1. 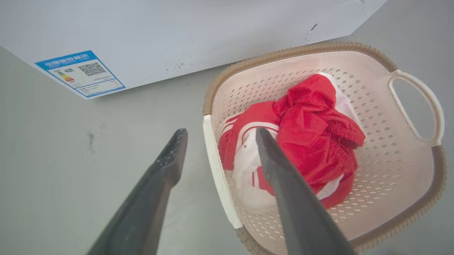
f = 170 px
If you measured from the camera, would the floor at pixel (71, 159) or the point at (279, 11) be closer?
point at (279, 11)
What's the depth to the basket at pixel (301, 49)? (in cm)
24.3
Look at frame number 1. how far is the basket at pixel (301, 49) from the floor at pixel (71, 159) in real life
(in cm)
45.8
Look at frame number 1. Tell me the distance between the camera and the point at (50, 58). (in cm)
23.2
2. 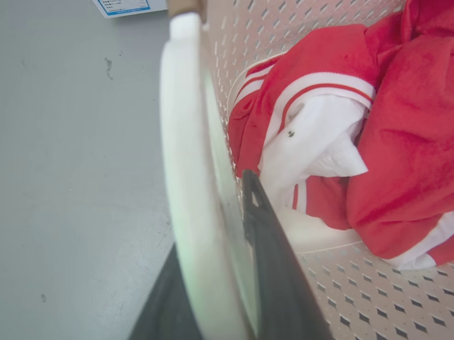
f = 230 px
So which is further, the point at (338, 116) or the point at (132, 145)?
point at (132, 145)
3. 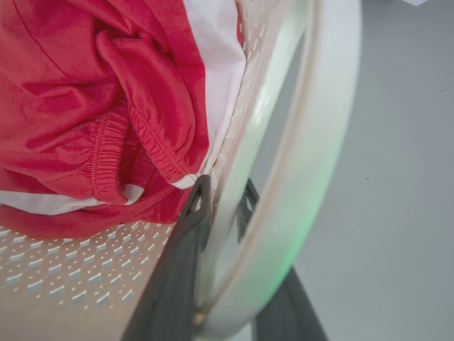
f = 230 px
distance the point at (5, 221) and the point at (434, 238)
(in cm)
39.5
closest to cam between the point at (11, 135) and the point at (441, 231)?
point at (11, 135)
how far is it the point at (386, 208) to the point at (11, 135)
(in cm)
33.7
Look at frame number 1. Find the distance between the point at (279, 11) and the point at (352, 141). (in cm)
25.8
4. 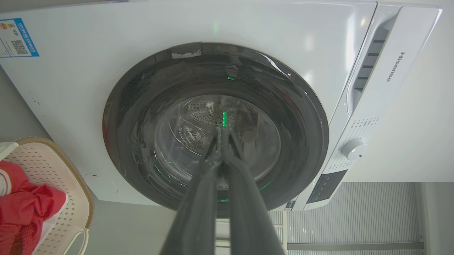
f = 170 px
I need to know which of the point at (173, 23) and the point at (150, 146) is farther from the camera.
point at (150, 146)
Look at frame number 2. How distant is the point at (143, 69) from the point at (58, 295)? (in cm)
43.9
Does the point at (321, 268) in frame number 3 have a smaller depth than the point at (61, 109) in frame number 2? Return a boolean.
true
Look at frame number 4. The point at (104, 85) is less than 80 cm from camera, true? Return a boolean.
true
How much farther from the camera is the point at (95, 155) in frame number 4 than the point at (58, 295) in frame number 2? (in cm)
6.8
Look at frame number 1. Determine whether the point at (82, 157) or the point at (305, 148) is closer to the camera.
point at (305, 148)
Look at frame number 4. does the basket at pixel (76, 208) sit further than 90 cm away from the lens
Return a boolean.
false
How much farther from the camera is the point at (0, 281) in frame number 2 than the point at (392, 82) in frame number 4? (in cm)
6.8
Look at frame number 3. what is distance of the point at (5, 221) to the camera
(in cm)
15.6
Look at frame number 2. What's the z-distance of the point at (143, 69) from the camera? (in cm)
44.0
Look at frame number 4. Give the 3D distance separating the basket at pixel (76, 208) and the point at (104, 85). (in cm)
35.3
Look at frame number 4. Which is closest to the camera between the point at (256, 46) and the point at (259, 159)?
point at (256, 46)
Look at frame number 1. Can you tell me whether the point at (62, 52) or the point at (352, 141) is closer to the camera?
point at (62, 52)
